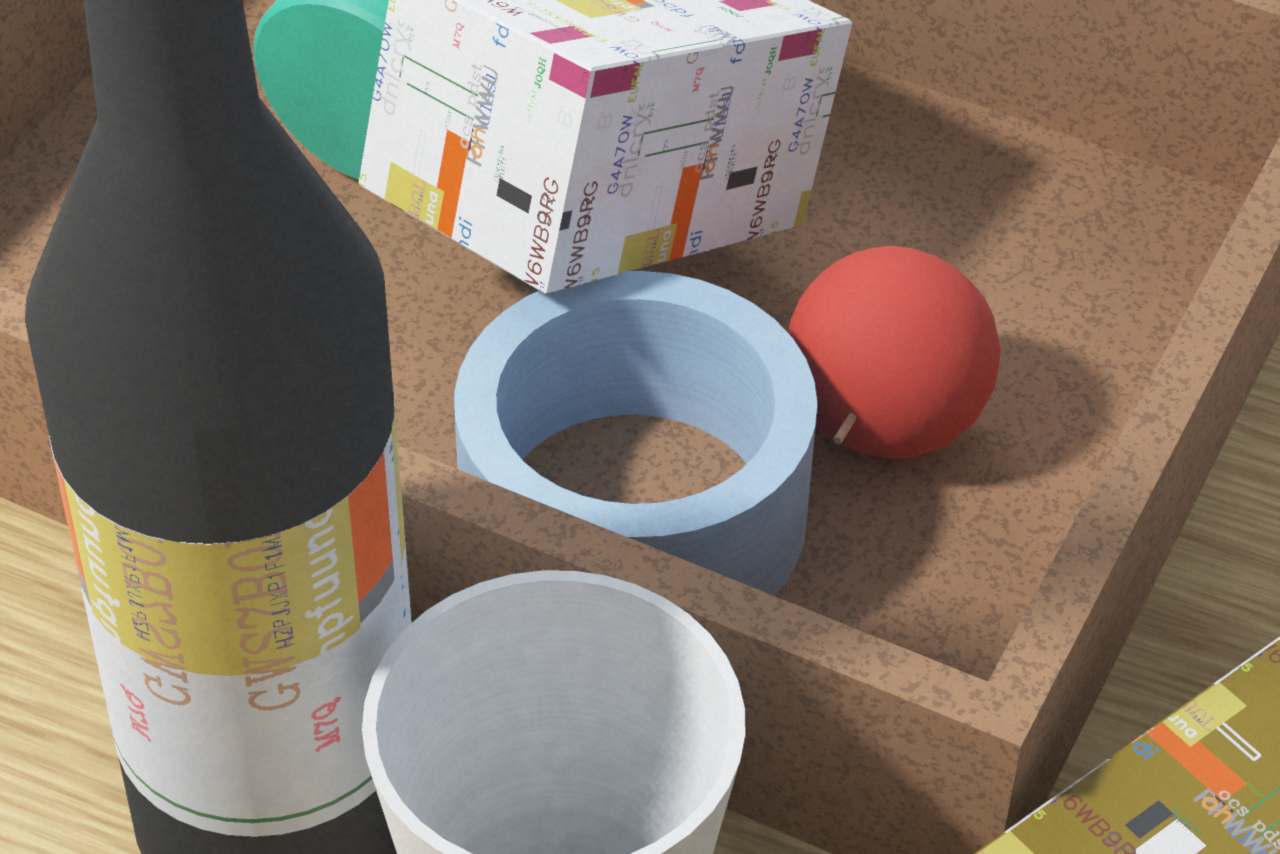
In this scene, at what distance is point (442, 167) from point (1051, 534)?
20.1cm

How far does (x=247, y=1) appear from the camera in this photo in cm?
94.2

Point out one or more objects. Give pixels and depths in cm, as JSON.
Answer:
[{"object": "box", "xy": [601, 126], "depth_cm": 74.9}]

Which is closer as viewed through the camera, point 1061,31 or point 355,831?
point 355,831

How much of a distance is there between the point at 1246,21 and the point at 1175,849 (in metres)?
0.293

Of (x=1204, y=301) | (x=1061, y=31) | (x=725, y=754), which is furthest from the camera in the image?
(x=1061, y=31)

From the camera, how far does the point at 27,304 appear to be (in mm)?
584

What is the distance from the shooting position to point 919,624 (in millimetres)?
765

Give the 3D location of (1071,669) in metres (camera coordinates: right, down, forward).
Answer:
(0.106, 0.060, 0.683)

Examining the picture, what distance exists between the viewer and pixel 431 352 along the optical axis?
0.832m

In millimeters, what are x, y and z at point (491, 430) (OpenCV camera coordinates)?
(-40, 1, 746)

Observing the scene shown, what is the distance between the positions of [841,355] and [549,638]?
151 mm

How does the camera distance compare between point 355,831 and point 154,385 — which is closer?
point 154,385

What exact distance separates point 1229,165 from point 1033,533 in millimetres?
163

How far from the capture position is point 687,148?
783 mm

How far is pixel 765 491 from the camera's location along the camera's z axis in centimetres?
73.3

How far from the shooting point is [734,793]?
72.0cm

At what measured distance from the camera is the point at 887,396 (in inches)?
30.17
